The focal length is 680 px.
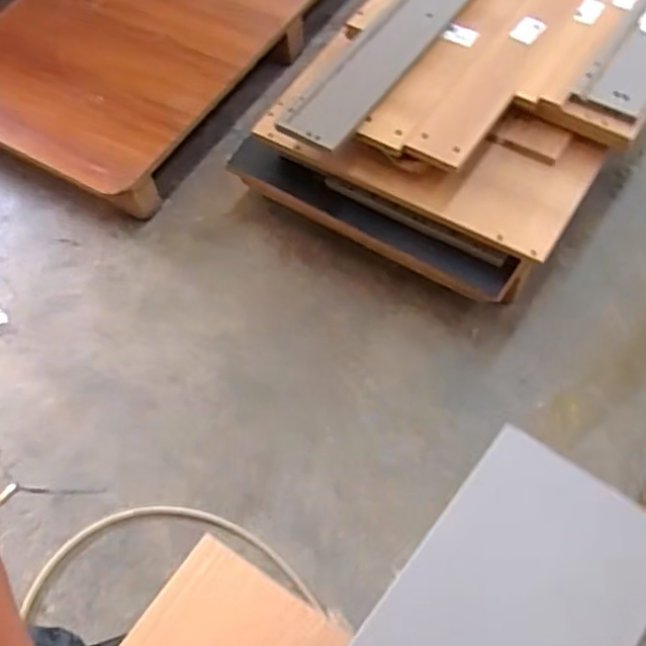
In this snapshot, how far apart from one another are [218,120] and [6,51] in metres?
0.481

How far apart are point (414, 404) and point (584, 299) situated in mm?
381

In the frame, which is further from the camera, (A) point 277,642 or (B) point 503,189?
(B) point 503,189

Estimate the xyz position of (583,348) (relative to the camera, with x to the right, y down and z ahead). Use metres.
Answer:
(0.473, 0.047, 1.205)

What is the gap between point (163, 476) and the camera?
1133mm

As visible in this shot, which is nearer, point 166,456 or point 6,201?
point 166,456

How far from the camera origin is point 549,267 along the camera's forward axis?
4.197 feet

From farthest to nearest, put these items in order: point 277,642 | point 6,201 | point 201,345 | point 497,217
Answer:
1. point 6,201
2. point 201,345
3. point 497,217
4. point 277,642

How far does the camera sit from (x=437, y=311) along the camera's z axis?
48.89 inches

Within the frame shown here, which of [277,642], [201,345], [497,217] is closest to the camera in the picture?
[277,642]

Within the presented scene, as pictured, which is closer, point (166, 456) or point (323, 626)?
point (323, 626)

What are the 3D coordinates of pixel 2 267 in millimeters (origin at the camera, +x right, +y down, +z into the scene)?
(-619, -104, 1355)

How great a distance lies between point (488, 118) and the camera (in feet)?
3.663

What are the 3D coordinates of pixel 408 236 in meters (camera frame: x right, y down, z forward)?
(0.150, -0.149, 1.183)

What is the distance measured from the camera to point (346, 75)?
1.214m

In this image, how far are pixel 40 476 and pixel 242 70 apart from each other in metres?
0.913

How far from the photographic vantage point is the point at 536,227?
110.7 cm

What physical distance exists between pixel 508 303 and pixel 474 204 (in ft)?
0.658

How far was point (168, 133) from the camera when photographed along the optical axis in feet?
4.424

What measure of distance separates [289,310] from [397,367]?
233 millimetres

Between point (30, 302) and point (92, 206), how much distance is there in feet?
0.777

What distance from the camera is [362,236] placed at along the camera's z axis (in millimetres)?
1221

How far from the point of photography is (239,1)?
1.526 m
